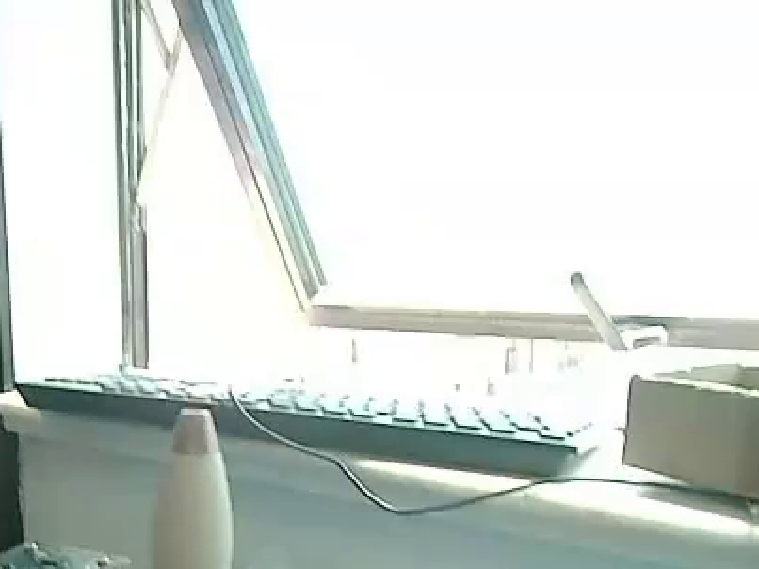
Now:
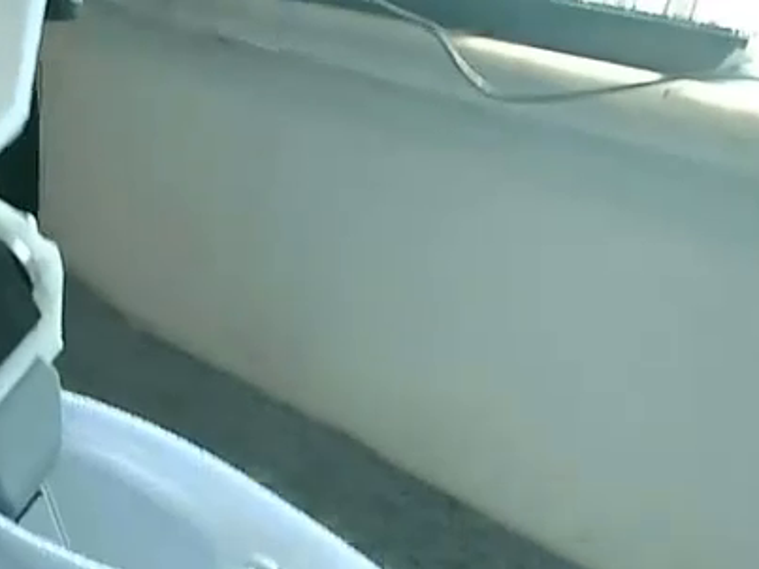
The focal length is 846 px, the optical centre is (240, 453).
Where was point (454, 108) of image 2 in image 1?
[370, 508]
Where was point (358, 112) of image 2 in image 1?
[293, 515]
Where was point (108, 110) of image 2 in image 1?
[84, 526]
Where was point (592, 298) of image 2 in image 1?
out of view
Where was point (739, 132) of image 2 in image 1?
[592, 521]
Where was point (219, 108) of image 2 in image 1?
hidden
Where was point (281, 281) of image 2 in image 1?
out of view
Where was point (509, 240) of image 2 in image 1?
out of view
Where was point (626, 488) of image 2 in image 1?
out of view
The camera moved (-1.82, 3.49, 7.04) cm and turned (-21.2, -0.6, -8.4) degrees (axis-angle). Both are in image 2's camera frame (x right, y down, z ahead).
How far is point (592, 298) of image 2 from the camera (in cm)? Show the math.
Same point in image 1: out of view, so can't triangulate
Estimated depth ~ 46.2 cm
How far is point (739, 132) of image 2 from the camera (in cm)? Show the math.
Same point in image 1: (592, 521)
Lens distortion: small
Without the rotation = (592, 521) rotated by (21.2, 0.6, 8.4) degrees = (622, 256)
Disparity in y = 256 - 132 = 124 px
Pixels from centre = 256 - 453 = -197 px
Depth = (focal length * move down - pixels from centre * move ahead) / disparity = (846 * 3.49 - (-197) * 7.04) / 124 = (2952.54 - (-1386.88)) / 124 = 4339.42 / 124 = 35.0 cm
